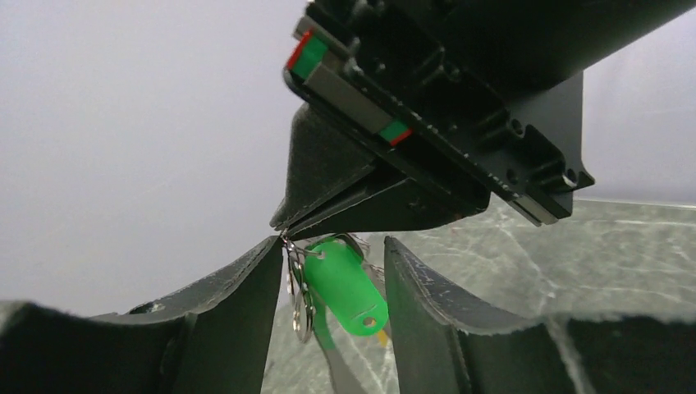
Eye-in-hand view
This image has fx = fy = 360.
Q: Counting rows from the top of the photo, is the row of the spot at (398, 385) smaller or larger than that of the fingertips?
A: Larger
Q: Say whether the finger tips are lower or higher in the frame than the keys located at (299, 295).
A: Higher
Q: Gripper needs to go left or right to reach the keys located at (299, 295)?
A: Left
